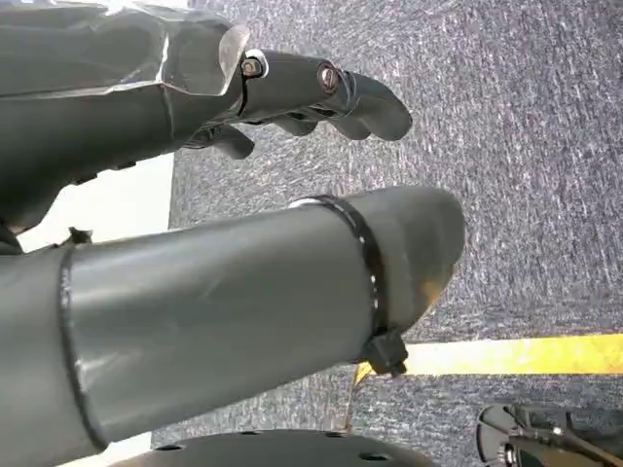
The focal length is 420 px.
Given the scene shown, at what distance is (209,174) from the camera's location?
1147mm

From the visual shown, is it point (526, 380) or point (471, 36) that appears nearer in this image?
point (526, 380)

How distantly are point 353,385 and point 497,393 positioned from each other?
0.782 ft

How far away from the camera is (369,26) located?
875 mm

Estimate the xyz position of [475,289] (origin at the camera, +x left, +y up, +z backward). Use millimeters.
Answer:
(-239, -82, -624)

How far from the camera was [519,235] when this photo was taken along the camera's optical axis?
23.62 inches

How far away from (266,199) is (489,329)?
0.555m

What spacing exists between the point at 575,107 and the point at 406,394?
0.480 meters

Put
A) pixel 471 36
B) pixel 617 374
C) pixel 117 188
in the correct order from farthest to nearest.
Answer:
pixel 117 188 → pixel 471 36 → pixel 617 374

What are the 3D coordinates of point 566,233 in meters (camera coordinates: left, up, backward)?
(-0.334, -0.001, -0.561)

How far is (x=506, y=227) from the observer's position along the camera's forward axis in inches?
24.12

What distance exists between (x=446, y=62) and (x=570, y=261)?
394mm

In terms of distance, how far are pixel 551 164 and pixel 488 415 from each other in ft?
1.156

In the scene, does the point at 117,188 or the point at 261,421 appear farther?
the point at 117,188

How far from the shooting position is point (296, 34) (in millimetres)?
1022

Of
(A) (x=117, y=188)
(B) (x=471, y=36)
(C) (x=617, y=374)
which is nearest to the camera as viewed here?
(C) (x=617, y=374)

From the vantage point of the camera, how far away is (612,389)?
493 millimetres

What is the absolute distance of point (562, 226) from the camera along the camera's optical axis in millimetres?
566

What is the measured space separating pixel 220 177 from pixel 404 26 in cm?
57.0

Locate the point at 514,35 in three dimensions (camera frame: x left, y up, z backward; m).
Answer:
(-0.316, 0.309, -0.665)

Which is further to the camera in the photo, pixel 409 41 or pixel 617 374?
pixel 409 41

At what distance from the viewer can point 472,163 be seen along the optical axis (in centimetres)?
66.7

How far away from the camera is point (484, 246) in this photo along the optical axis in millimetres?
628
